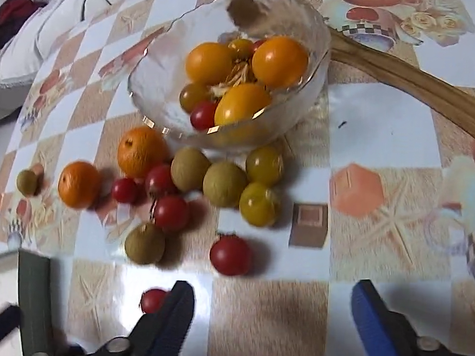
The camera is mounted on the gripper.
- Quick check: width of the yellow-green tomato at pixel (259,202)? I need it in cm. No need to be exact.
- 2 centimeters or so.
- Checking: how far is the yellow-green tomato at pixel (259,202) from my camera right now? I need it in cm. No need to be exact.
- Close to 15 centimeters.
- How wide should I open the fingers to get around the red cherry tomato at pixel (230,252)? I need it in cm. No need to be exact.
- Somewhere near 2 centimeters.
- what is distance of the red cherry tomato at pixel (230,252) to the camera
I need it in cm. No need to be exact.
- It's 15 centimeters away.
